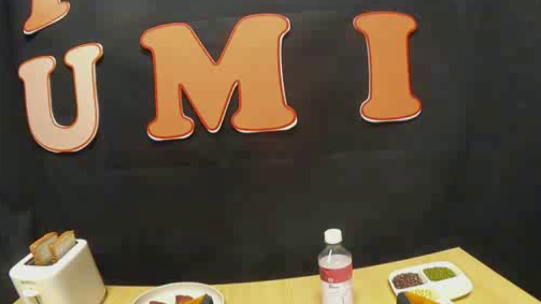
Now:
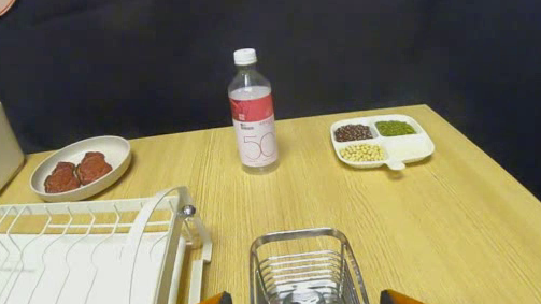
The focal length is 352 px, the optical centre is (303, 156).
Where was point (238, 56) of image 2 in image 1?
[327, 235]
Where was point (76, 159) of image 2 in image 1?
[168, 300]
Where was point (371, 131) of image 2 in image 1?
[421, 278]
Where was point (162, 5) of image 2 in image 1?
[239, 169]
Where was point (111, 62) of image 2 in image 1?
[189, 214]
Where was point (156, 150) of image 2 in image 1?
[240, 296]
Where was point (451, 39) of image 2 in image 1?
[476, 187]
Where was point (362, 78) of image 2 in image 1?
[406, 229]
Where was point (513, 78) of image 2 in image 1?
[529, 212]
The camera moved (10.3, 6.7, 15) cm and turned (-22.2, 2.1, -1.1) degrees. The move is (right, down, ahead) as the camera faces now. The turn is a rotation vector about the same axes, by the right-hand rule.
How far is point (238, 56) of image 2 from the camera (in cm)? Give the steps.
Match in image 1: (327, 235)
Lens distortion: too large to triangulate
Depth by eye ≈ 43.0 cm
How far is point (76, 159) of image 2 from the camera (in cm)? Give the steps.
Match in image 1: (168, 300)
Lens distortion: too large to triangulate
Depth by eye ≈ 56.0 cm
